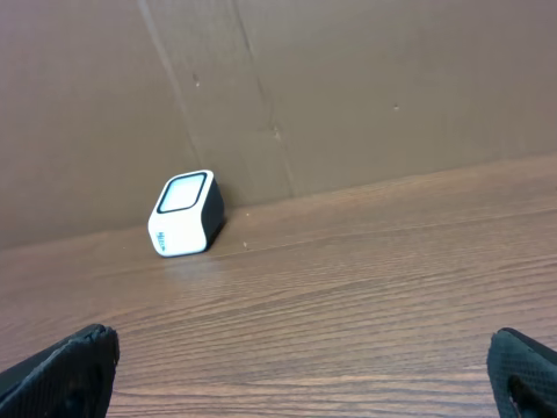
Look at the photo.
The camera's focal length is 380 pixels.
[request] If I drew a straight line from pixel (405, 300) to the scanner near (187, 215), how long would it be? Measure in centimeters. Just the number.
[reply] 33.9
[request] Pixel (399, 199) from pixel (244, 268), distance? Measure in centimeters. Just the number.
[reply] 24.9
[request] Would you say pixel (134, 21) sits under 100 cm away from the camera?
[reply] Yes
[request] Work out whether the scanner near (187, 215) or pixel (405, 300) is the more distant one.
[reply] scanner near (187, 215)
